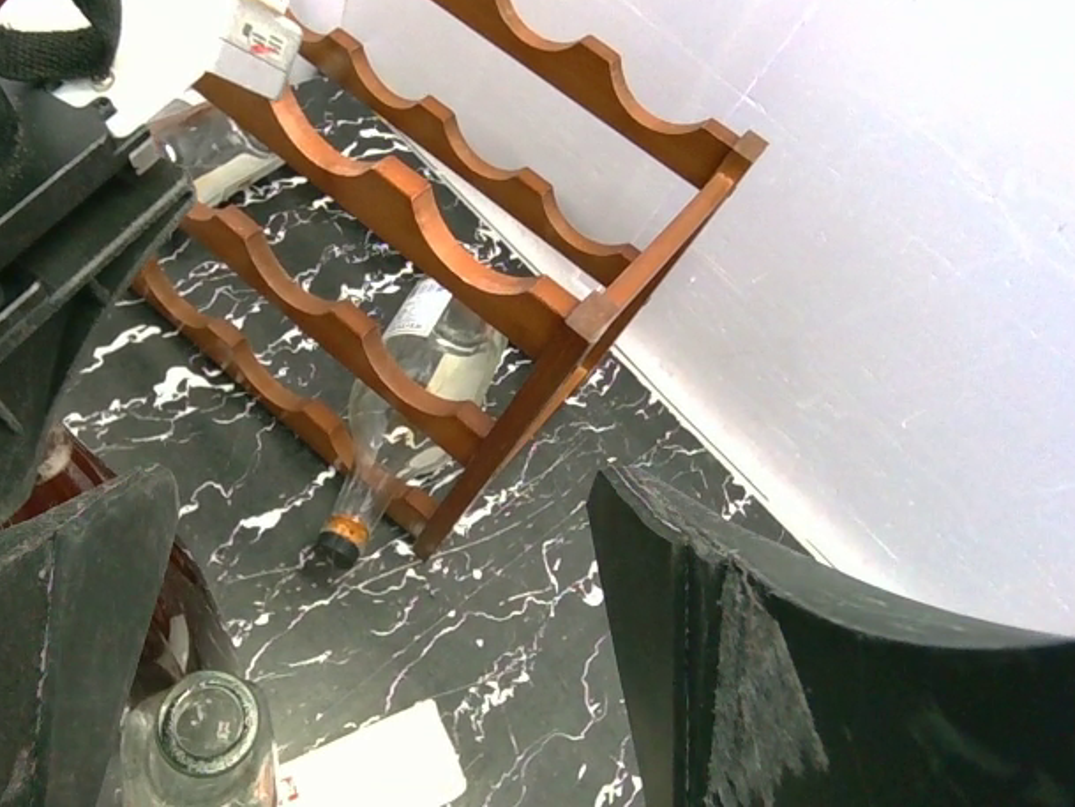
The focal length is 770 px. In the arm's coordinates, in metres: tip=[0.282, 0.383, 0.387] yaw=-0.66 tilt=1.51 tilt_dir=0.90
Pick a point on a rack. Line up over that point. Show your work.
Rack: pixel (562, 329)
Where the gripper would land: (250, 795)
Error right in the picture ~ 0.099 m
Error up in the picture ~ 0.148 m
Picture right, in the arm's axes = (cos(yaw), sin(yaw)) = (cos(-0.66), sin(-0.66)) = (0.790, -0.613)
Picture up, in the arm's axes = (-sin(yaw), cos(yaw)) = (0.613, 0.790)
Move = error right * picture right + error up * picture up = 0.099 * (0.790, -0.613) + 0.148 * (0.613, 0.790) = (0.169, 0.056) m
Target = tip + move = (0.282, 0.383) + (0.169, 0.056) = (0.451, 0.439) m
Distance to move = sqrt(0.169**2 + 0.056**2) = 0.178 m
Lined up to begin with (within 0.02 m)? 0.178 >= 0.02, so no
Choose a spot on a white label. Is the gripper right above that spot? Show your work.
White label: pixel (426, 316)
Where the gripper would land: (250, 795)
Error right in the picture ~ 0.085 m
Error up in the picture ~ 0.304 m
Picture right, in the arm's axes = (cos(yaw), sin(yaw)) = (cos(-0.66), sin(-0.66)) = (0.790, -0.613)
Picture up, in the arm's axes = (-sin(yaw), cos(yaw)) = (0.613, 0.790)
Move = error right * picture right + error up * picture up = 0.085 * (0.790, -0.613) + 0.304 * (0.613, 0.790) = (0.254, 0.188) m
Target = tip + move = (0.282, 0.383) + (0.254, 0.188) = (0.536, 0.571) m
Distance to move = sqrt(0.254**2 + 0.188**2) = 0.316 m
Lined up (within 0.02 m)? 0.316 >= 0.02, so no
